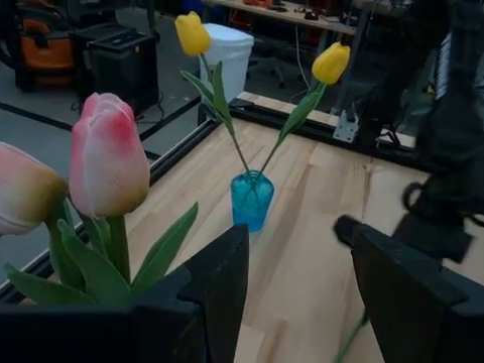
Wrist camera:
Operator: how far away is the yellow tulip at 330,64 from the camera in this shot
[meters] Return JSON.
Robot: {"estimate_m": 0.353}
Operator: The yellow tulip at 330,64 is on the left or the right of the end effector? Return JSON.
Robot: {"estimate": "right"}
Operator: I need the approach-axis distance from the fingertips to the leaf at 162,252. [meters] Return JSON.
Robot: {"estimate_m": 0.063}
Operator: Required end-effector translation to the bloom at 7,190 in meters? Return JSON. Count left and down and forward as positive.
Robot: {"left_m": 0.123, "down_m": -0.007, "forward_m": 0.030}
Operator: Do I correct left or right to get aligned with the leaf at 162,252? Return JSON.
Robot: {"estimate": "left"}
